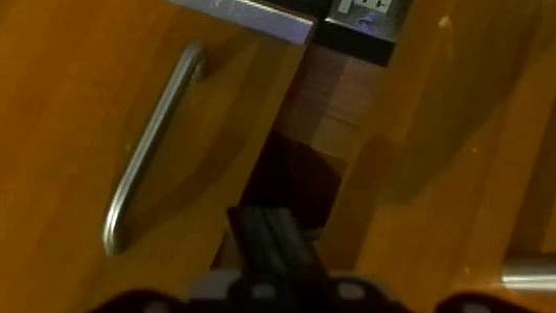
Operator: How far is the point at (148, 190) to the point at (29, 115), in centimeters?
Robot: Somewhere around 7.1 centimeters.
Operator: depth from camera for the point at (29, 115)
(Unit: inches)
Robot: Roughly 14.0 inches.
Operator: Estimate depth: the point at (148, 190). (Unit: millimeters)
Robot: Approximately 347 millimeters.
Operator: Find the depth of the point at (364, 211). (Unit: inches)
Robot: The camera is 7.2 inches from the point at (364, 211).
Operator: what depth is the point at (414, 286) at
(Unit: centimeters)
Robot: Its depth is about 18.3 centimeters.
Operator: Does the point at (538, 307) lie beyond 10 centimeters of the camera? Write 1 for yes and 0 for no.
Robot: 1
